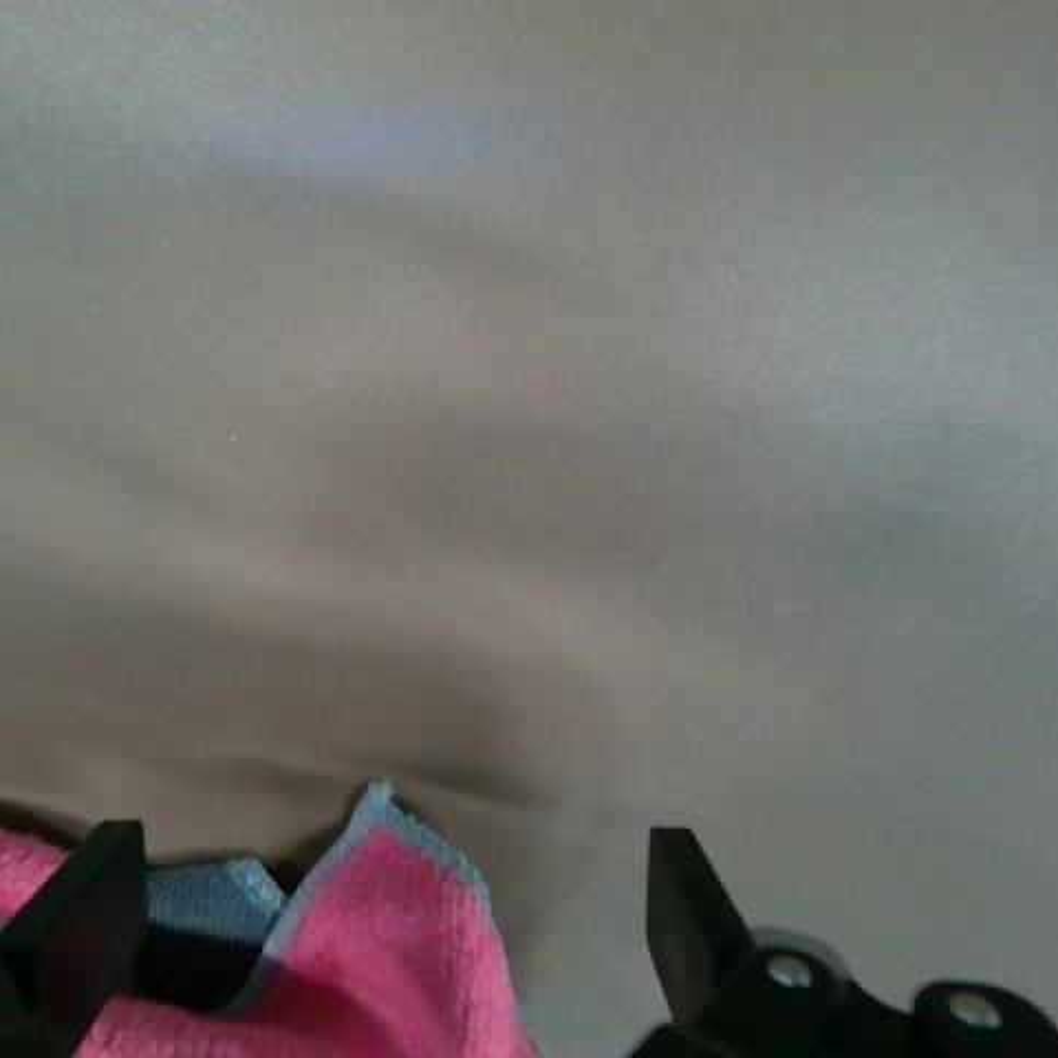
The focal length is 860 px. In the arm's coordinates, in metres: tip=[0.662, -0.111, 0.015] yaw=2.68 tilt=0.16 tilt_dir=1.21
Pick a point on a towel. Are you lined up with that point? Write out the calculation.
Towel: at (375, 964)
Where the gripper would land: (408, 784)
Gap right in the picture ≈ -0.006 m
Gap up in the picture ≈ -0.025 m
Picture right, in the arm's axes = (cos(yaw), sin(yaw)) = (cos(2.68), sin(2.68)) = (-0.895, 0.445)
Picture up, in the arm's axes = (-sin(yaw), cos(yaw)) = (-0.445, -0.895)
Move = gap right × picture right + gap up × picture up = -0.006 × (-0.895, 0.445) + (-0.025) × (-0.445, -0.895) = (0.016, 0.020) m
Target = tip + move = (0.662, -0.111) + (0.016, 0.020) = (0.678, -0.091) m
Distance to move = √(0.016² + 0.020²) = 0.026 m
Lined up (within 0.02 m)? 0.026 ≥ 0.02, so no
